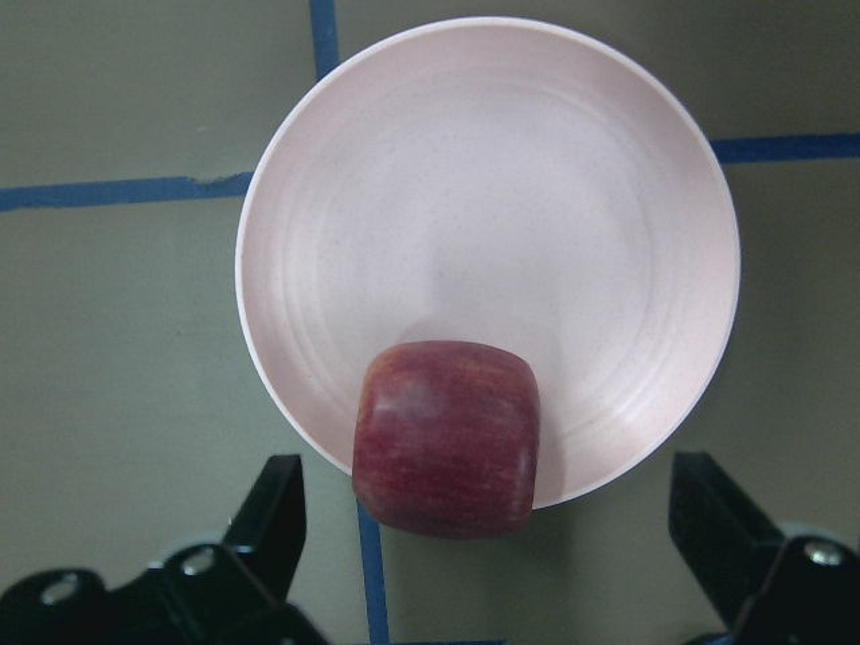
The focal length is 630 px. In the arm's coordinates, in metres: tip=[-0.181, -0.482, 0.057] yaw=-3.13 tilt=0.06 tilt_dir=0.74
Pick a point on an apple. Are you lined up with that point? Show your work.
Apple: at (449, 409)
Where the gripper would land: (485, 407)
Gap right in the image ≈ -0.011 m
Gap up in the image ≈ 0.000 m
Image right, in the arm's axes = (cos(yaw), sin(yaw)) = (cos(-3.13), sin(-3.13)) = (-1.000, -0.012)
Image up, in the arm's axes = (-sin(yaw), cos(yaw)) = (0.012, -1.000)
Move = gap right × image right + gap up × image up = -0.011 × (-1.000, -0.012) + 0.000 × (0.012, -1.000) = (0.011, 0.000) m
Target = tip + move = (-0.181, -0.482) + (0.011, 0.000) = (-0.170, -0.482) m
Distance to move = √(0.011² + 0.000²) = 0.011 m
Lined up (within 0.02 m)? 0.011 < 0.02, so yes
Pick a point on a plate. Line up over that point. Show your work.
Plate: at (491, 182)
Where the gripper would land: (485, 407)
Gap right in the image ≈ 0.003 m
Gap up in the image ≈ 0.069 m
Image right, in the arm's axes = (cos(yaw), sin(yaw)) = (cos(-3.13), sin(-3.13)) = (-1.000, -0.012)
Image up, in the arm's axes = (-sin(yaw), cos(yaw)) = (0.012, -1.000)
Move = gap right × image right + gap up × image up = 0.003 × (-1.000, -0.012) + 0.069 × (0.012, -1.000) = (-0.002, -0.069) m
Target = tip + move = (-0.181, -0.482) + (-0.002, -0.069) = (-0.183, -0.551) m
Distance to move = √((-0.002)² + (-0.069)²) = 0.069 m
Lined up to begin with (within 0.02 m)? 0.069 ≥ 0.02, so no
